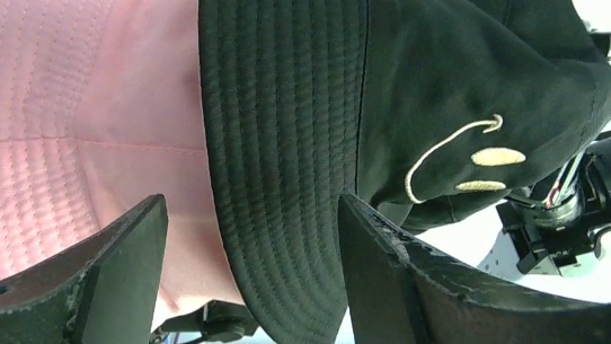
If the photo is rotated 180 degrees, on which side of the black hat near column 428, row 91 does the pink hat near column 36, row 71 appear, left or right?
Right.
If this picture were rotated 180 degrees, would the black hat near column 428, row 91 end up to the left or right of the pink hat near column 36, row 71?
Left.
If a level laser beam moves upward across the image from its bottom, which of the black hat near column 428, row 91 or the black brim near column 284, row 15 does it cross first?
The black hat.
